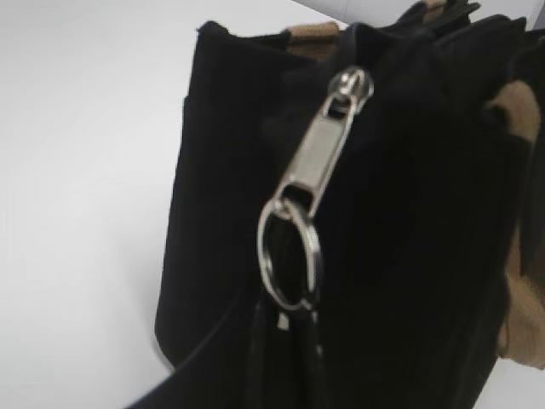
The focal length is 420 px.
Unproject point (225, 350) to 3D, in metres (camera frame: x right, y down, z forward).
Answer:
(-0.009, 0.029, 0.078)

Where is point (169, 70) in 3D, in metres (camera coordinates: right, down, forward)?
(-0.124, -0.144, 0.495)

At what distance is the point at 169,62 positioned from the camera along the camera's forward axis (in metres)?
0.514

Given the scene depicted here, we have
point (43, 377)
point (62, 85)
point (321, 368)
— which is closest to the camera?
point (321, 368)

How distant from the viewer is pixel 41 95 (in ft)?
1.357

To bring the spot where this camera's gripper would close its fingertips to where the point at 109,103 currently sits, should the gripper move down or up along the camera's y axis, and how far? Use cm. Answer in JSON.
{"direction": "up", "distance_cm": 12.0}

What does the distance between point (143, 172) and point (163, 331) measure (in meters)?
0.159

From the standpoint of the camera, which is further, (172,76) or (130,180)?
(172,76)

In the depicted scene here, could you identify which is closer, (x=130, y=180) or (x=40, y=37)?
(x=130, y=180)

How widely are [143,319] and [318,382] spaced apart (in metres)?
0.191

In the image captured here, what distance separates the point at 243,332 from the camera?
0.277 feet

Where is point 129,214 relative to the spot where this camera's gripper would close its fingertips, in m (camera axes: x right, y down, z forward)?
(-0.105, -0.017, 0.178)

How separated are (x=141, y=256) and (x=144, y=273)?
0.015 meters

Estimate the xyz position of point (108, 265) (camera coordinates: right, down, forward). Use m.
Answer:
(-0.104, 0.046, 0.263)

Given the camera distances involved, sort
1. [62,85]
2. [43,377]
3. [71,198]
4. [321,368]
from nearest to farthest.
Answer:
[321,368] < [43,377] < [71,198] < [62,85]

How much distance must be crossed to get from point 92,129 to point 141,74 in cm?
13.0

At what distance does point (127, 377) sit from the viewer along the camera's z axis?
211 millimetres

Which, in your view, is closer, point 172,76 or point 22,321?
point 22,321

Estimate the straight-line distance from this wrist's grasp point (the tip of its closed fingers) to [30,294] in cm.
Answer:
18.4

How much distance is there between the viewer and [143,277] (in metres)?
0.259

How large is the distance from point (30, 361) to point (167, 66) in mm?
377

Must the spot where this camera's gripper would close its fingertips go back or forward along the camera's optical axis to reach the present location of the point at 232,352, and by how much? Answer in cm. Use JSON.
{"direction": "back", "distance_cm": 4.3}

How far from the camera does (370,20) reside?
0.767 meters

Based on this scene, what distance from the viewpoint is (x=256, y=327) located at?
0.086m

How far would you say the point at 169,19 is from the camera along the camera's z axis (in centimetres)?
64.4

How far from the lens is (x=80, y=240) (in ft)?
0.899

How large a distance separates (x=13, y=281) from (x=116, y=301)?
5.9 centimetres
